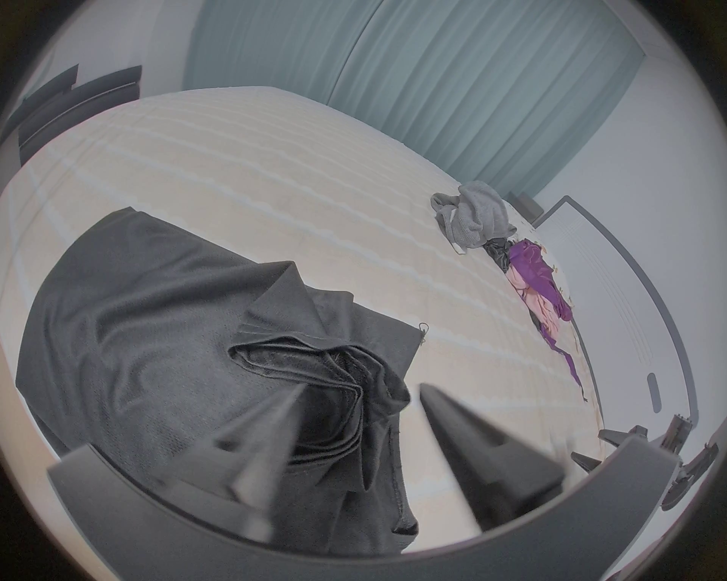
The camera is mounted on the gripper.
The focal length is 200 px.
### how much farther is the spot at (390,303) compared to the spot at (389,334)
A: 5cm
B: 2cm
A

### Of the two, the spot at (231,379) and the spot at (318,291), which one is farther back?
A: the spot at (318,291)
B: the spot at (231,379)
A

### is the spot at (376,349) further away than 30cm from cam
A: No
B: Yes
A

### How far from the camera would you say the spot at (258,375) is?
A: 10cm
B: 16cm
C: 26cm
D: 6cm
A

### From the spot at (390,303), how far is the spot at (389,334)?
A: 3cm
B: 1cm
C: 2cm
D: 6cm
D

### Camera-to-spot at (440,351) range?
A: 5cm
B: 20cm
C: 10cm
B

### How far off is the spot at (258,375) from the spot at (440,351)?
A: 18cm
B: 12cm
C: 8cm
D: 27cm
A

### How far is the spot at (318,291) located from the spot at (231,379)?
A: 51cm
B: 9cm
C: 16cm
D: 28cm
B

